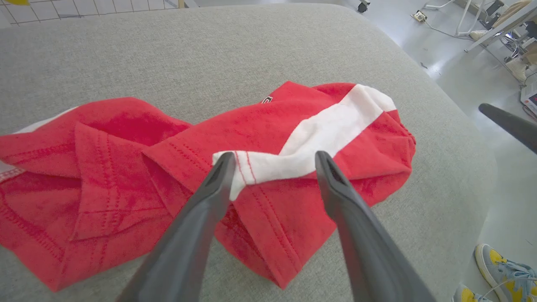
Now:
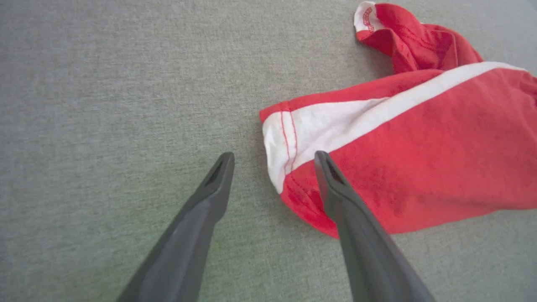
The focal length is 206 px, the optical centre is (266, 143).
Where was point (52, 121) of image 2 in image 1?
out of view
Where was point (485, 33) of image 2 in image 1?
[324, 66]
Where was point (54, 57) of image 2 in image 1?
out of view
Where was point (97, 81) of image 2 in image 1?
out of view
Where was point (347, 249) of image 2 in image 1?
on the gripper
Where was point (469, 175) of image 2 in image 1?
[301, 237]
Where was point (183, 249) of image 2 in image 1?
on the gripper
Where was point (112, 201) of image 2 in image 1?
out of view
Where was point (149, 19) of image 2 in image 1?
out of view
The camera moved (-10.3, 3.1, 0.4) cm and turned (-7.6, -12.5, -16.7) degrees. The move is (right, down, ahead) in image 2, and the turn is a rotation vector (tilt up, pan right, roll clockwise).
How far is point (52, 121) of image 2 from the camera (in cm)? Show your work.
In image 1: out of view, so can't triangulate
Depth by eye ~ 10.8 cm
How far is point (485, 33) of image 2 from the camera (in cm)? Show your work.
In image 1: (324, 66)
Lens distortion: too large to triangulate
Depth by eye ~ 23.9 cm
